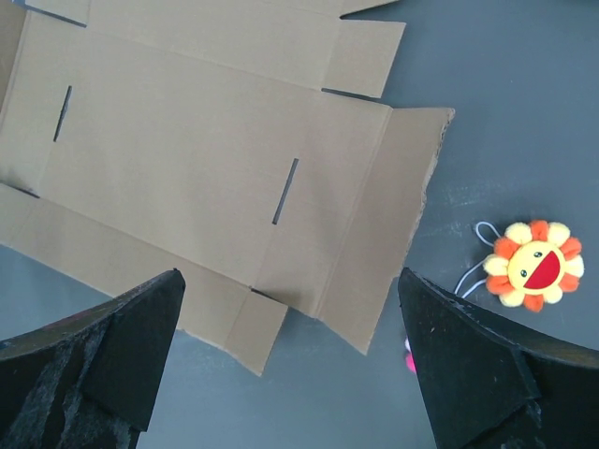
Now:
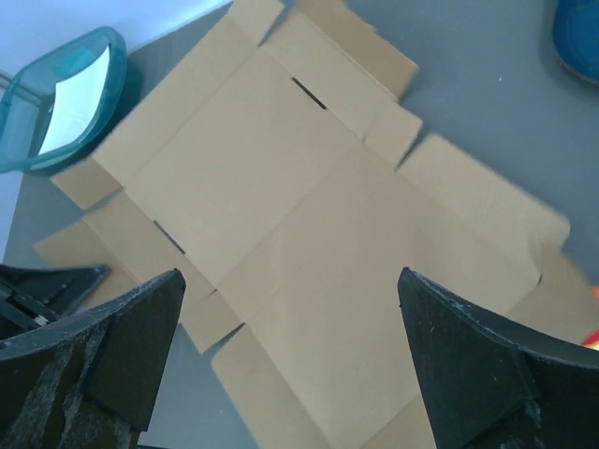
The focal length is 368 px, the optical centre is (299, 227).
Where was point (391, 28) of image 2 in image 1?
out of view
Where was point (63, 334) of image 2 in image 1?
on the gripper
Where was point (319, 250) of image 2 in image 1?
[233, 219]
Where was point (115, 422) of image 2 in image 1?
on the gripper
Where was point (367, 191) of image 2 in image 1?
[285, 135]
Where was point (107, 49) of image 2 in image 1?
out of view
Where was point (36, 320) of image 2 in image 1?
out of view
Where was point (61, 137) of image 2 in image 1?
out of view
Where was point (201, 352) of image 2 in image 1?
hidden
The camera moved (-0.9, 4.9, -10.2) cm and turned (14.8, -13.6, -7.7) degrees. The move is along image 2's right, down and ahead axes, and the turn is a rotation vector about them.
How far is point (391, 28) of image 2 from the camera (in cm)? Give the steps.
Same point in image 1: out of view, so can't triangulate
Depth ≈ 47.4 cm
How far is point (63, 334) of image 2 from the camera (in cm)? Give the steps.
Same point in image 1: it moves with the camera, so can't triangulate
Depth ≈ 8.3 cm
